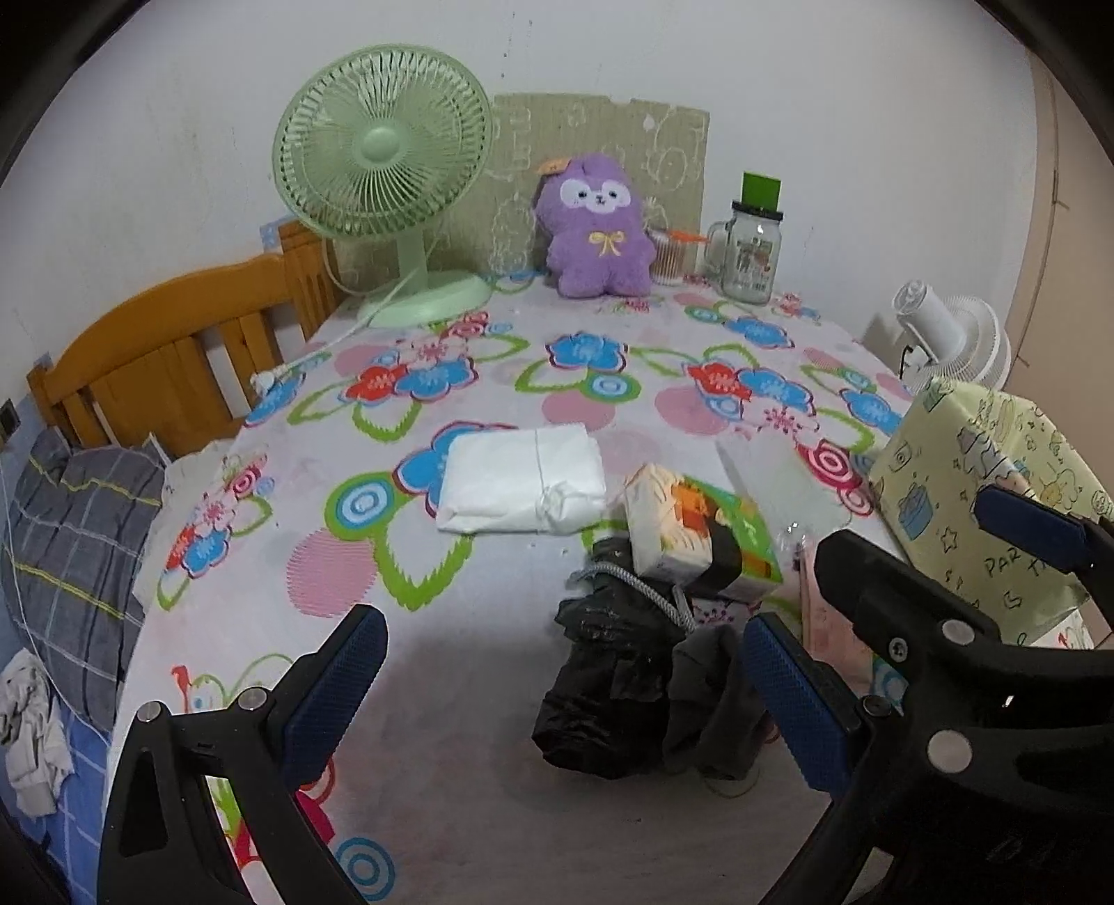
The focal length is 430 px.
When adding a border on one side to centre the green desk fan, which side is left without a border, right or left?
Right
Should someone behind the camera, looking the same way, grab the green desk fan with their right or left hand to avoid reaching across their body?
Left
If the tissue pack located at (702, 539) were moved to exactly where the purple plush toy is, would it look bigger in the photo?
No
Would a computed width ratio of the white cloth located at (539, 479) over the purple plush toy below one be a mistake?
No
For an observer way out past the green desk fan and the purple plush toy, facing the camera, which would be the background object, the green desk fan or the purple plush toy?
The green desk fan
Is it false that the white cloth located at (539, 479) is smaller than the purple plush toy in real life?
No
